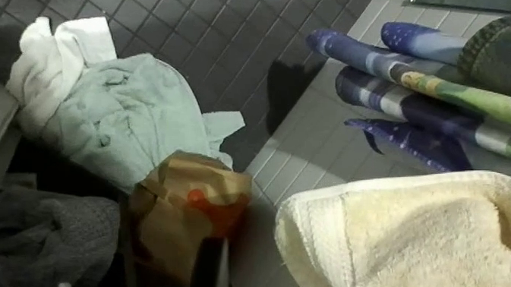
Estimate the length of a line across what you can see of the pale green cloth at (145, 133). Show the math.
Actual size ≈ 24.4 cm
Endpoints: (112, 182), (183, 78)
Size in the image = √((183 − 112)² + (182 − 78)²) = 126 px
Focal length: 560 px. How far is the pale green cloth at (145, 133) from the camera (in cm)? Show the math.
Distance from the camera = focal length × actual size / size in the image = 560 × 24.4 / 126 = 108.4 cm
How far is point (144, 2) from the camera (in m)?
1.038
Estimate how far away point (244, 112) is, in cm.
116.9
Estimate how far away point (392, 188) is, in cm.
37.6
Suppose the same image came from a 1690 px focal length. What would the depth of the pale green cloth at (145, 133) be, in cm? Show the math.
Distance from the camera = focal length × actual size / size in the image = 1690 × 24.4 / 126 = 327.3 cm
